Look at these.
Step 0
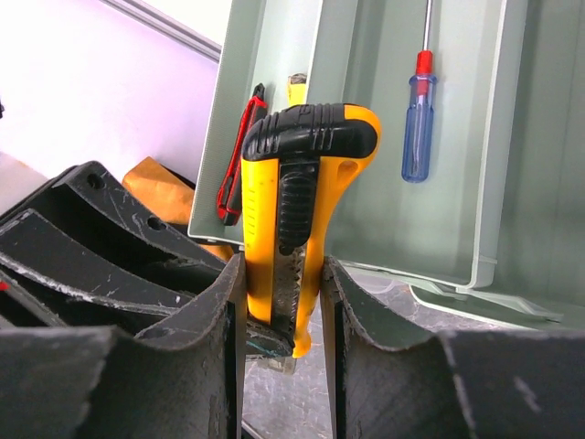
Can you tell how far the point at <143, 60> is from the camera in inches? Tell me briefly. Roughly 28.8 in.
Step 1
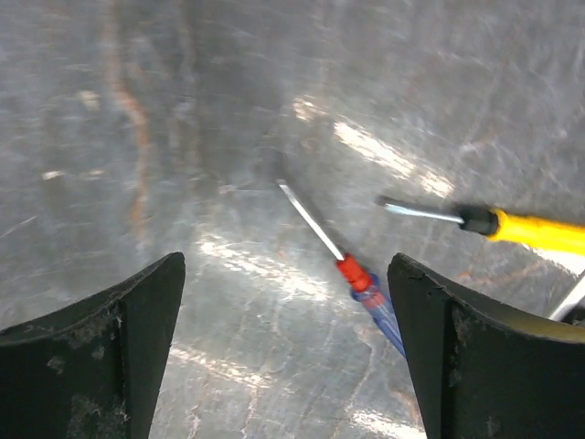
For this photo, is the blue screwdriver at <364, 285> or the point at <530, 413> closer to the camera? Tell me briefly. Looks like the point at <530, 413>.
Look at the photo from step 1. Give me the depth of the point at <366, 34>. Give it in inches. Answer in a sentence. It's 7.2 in away.
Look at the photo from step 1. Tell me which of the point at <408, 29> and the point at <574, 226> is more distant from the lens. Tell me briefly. Looks like the point at <574, 226>.
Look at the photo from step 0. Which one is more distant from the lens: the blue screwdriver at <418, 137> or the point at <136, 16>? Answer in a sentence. My answer is the point at <136, 16>.
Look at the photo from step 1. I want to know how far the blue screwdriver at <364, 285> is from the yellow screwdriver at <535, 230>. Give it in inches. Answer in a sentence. I'd say 4.2 in.
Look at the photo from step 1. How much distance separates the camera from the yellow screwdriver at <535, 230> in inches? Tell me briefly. About 8.2 in from the camera.
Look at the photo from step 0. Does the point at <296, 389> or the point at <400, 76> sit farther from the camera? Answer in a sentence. The point at <296, 389>, it's more distant.
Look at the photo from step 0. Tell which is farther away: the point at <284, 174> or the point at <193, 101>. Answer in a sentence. The point at <193, 101> lies farther out.
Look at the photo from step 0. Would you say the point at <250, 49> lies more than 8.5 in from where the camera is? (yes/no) yes
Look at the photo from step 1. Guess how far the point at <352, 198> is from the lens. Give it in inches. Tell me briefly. Estimated at 8.3 in.
